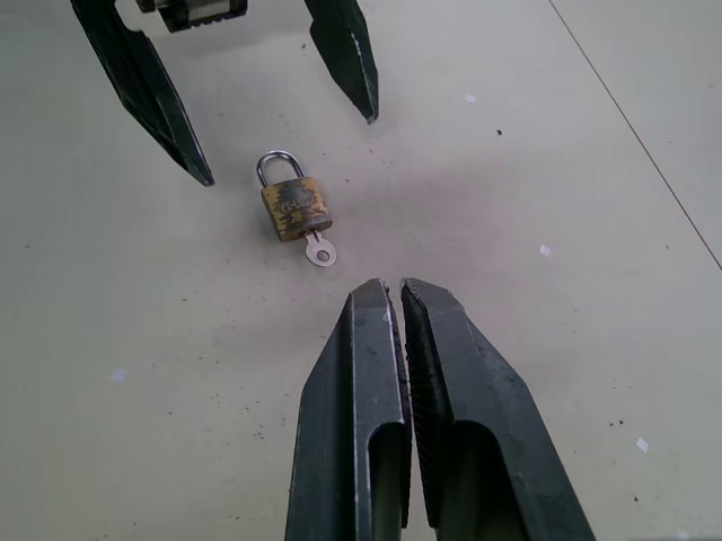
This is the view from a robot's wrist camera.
Estimate, in the real 3D scene, the distance from the point at (621, 103) to the point at (687, 266). Give it in meters. No need to be exact. Tell me briefly.
Estimated: 0.11 m.
Is the point at (621, 103) less than 0.42 m away from where the picture was taken? (yes/no)
Yes.
Which is more close to camera, the point at (232, 331) or the point at (492, 151)? Tell me briefly.
the point at (232, 331)
how far is the point at (232, 331) from the point at (116, 390) in real life
Give it in meters. No need to be exact. Tell me briefly.
0.04 m or so.
